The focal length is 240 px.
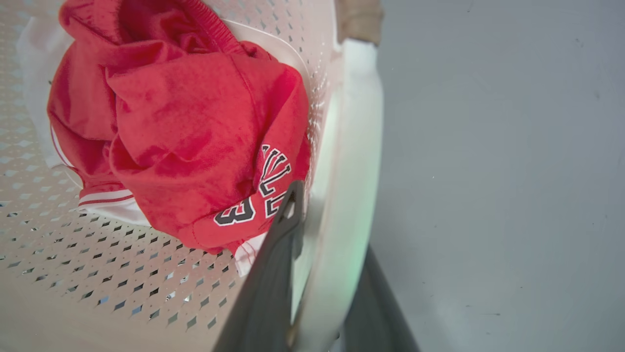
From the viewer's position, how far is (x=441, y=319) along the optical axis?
0.759 ft

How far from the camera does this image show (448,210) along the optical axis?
9.11 inches

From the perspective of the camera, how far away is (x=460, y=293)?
23.2 centimetres

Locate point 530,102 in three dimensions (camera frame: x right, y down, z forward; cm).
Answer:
(21.6, -7.0, 22.6)

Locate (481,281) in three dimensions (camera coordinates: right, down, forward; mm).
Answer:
(168, 105, 229)

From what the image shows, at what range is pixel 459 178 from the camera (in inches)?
9.16

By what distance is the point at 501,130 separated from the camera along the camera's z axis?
230 millimetres

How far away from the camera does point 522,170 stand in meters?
0.227

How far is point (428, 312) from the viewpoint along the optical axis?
0.232m

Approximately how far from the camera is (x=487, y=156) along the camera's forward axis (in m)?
0.231

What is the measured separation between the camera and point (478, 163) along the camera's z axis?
23.2cm
